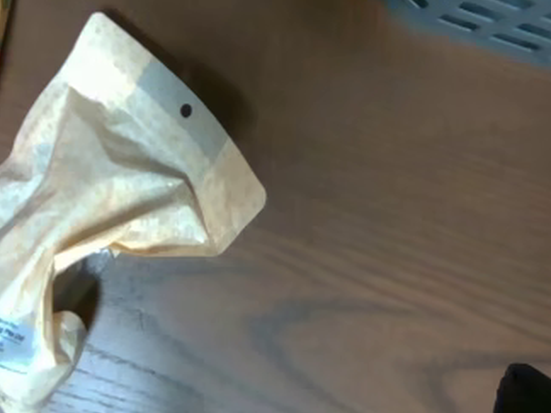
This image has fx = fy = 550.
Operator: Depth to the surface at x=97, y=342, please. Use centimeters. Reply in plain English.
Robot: The distance between the lens and the surface at x=97, y=342 is 32.3 centimetres.
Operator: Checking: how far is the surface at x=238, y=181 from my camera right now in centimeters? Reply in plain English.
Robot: In this image, the depth of the surface at x=238, y=181 is roughly 27.2 centimetres.
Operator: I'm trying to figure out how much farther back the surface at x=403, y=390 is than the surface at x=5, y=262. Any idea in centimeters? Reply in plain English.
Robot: From the camera, the surface at x=403, y=390 is more distant than the surface at x=5, y=262 by 8.6 centimetres.
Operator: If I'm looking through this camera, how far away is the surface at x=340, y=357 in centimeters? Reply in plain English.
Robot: The distance between the lens and the surface at x=340, y=357 is 35.0 centimetres.
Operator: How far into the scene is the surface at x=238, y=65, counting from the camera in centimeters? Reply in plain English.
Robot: The camera is separated from the surface at x=238, y=65 by 33.8 centimetres.
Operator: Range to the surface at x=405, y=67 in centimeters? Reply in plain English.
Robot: In camera coordinates, the surface at x=405, y=67 has a depth of 35.7 centimetres.
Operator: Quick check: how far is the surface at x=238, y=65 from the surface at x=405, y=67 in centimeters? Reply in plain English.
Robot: As the crow flies, the surface at x=238, y=65 to the surface at x=405, y=67 is 10.5 centimetres.
